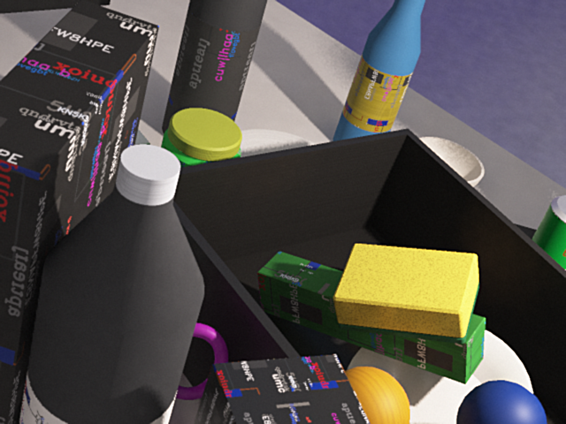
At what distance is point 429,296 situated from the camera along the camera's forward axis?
761 mm

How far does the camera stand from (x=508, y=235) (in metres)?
0.900

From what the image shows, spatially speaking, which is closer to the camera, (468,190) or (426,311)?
(426,311)

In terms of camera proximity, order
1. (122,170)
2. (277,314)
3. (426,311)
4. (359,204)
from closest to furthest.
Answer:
(122,170)
(426,311)
(277,314)
(359,204)

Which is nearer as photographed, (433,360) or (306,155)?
(433,360)

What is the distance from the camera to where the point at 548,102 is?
3168mm

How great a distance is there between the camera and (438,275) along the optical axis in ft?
2.549

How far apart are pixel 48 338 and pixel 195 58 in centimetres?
53.2

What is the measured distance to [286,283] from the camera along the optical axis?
2.781 feet

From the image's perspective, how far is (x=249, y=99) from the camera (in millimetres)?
1197

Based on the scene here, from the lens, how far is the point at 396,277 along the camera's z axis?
783 millimetres

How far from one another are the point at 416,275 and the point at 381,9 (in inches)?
107.94

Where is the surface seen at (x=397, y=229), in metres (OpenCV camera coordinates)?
(0.116, 0.018, 1.017)

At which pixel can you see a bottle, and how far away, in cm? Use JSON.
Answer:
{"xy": [117, 306], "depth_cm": 50.9}

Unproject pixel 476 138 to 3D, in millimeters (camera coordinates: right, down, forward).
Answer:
(244, -93, 1265)

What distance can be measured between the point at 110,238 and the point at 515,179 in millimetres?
794

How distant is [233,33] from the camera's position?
994 mm

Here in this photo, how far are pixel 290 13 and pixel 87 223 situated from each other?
94.5 centimetres
